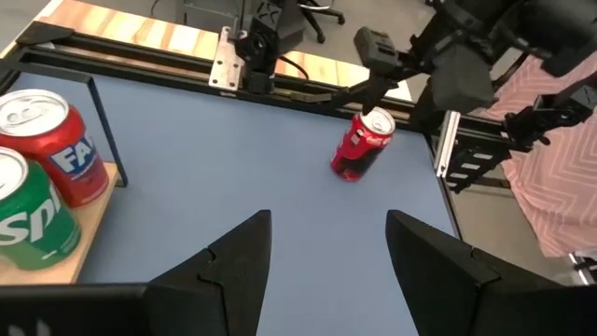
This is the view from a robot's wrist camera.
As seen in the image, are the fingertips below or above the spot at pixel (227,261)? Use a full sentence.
In the image, the fingertips are above the spot at pixel (227,261).
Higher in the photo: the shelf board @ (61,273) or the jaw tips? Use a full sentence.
The jaw tips are higher in the photo.
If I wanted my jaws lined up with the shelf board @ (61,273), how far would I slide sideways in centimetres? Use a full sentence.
To line the gripper up with the shelf board, it needs to move 24.8 cm to the left.
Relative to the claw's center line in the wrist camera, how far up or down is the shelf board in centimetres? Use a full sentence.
The up/down move of the end effector in its own frame that lines it up with the shelf board is 14.1 cm down.
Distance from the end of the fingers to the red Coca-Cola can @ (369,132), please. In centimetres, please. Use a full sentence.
The gap from the gripper tips to the red Coca-Cola can @ (369,132) is around 34.3 cm.
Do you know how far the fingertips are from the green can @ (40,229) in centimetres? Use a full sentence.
Measured from the fingertips, the green can @ (40,229) is 26.5 cm away.
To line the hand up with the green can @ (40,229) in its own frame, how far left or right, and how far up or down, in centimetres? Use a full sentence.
To line the gripper up with the green can @ (40,229) in its own frame, it should move 22.6 cm to the left and 7.4 cm down.
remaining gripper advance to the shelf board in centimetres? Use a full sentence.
The forward offset of the shelf board from the gripper's fingertips along the gripper's pointing direction is 14.5 cm.
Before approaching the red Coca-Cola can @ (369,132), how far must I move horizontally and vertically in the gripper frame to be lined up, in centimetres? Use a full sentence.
The alignment correction needed for the red Coca-Cola can @ (369,132) in gripper coordinates is 8.7 cm to the right and 4.1 cm down.
